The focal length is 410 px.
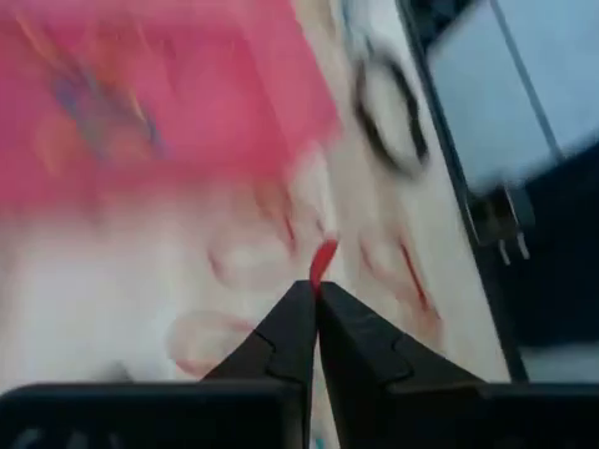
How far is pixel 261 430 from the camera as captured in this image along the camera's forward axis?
0.116ft

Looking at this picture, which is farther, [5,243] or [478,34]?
[478,34]

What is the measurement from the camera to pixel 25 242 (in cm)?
23.9

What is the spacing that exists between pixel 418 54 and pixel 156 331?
413mm

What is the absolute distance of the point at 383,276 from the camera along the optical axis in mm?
337

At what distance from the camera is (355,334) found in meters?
0.074

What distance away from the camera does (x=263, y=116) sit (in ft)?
1.147

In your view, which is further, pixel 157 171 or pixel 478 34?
pixel 478 34

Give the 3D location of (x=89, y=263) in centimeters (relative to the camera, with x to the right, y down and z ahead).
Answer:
(-13.4, 2.5, 25.0)

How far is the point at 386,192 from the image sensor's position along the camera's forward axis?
1.223ft

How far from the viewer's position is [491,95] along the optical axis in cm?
192.8

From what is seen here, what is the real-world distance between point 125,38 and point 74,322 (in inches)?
9.05

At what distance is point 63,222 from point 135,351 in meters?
0.095

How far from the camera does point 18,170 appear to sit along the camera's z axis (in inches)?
9.95

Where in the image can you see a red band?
(322, 263)

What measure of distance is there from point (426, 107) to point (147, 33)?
28.6 cm

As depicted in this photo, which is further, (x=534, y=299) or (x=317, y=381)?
(x=534, y=299)

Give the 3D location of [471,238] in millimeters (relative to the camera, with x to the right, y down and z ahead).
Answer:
(162, 14, 391)
